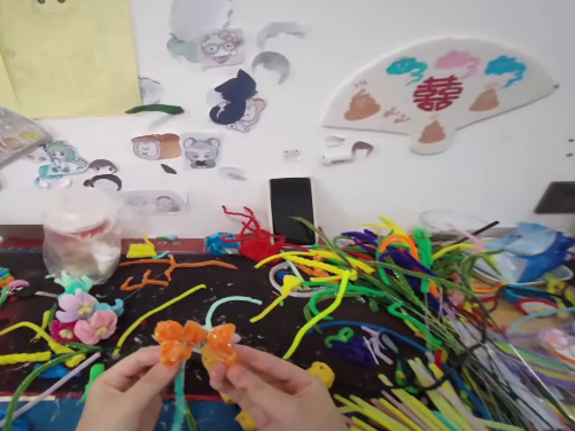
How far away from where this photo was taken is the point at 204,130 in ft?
1.856

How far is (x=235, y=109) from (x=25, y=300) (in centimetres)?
49.4

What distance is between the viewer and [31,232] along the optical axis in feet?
2.084

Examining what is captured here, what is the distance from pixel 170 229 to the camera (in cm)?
69.2

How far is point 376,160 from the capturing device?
66.8cm

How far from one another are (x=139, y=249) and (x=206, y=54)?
436 mm

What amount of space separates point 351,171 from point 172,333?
19.33 inches

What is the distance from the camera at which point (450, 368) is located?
453mm

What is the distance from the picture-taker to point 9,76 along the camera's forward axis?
1.461 ft

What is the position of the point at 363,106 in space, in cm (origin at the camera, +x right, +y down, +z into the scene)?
(11.4, -22.6, 59.4)

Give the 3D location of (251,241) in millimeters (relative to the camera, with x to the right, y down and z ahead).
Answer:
(-61, 57, 604)

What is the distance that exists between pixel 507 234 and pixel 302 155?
0.444 metres

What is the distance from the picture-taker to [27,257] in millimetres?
566

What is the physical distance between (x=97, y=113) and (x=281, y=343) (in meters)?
0.507

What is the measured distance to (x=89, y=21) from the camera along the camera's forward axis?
42.6 cm

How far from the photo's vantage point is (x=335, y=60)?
1.758 ft

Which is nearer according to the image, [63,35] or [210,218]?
[63,35]

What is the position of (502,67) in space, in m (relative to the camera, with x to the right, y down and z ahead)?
(0.304, -0.291, 0.601)

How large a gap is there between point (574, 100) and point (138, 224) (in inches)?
30.41
